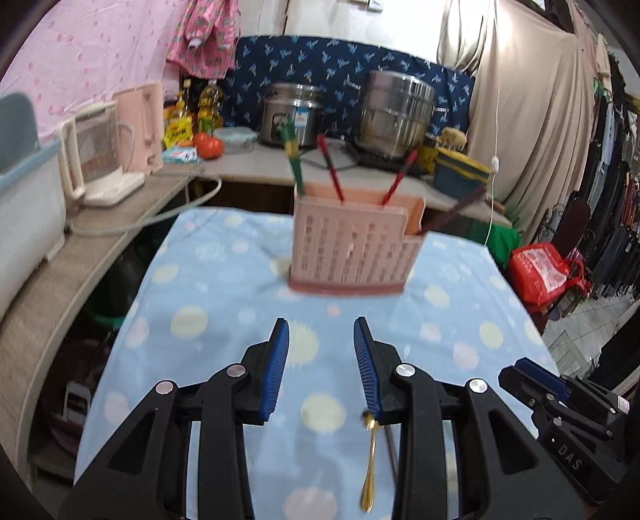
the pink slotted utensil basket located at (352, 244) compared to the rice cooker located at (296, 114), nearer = the pink slotted utensil basket
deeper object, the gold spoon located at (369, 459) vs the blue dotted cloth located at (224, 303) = the blue dotted cloth
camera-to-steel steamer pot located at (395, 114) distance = 27.3 inches
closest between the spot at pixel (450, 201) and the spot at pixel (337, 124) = the spot at pixel (450, 201)
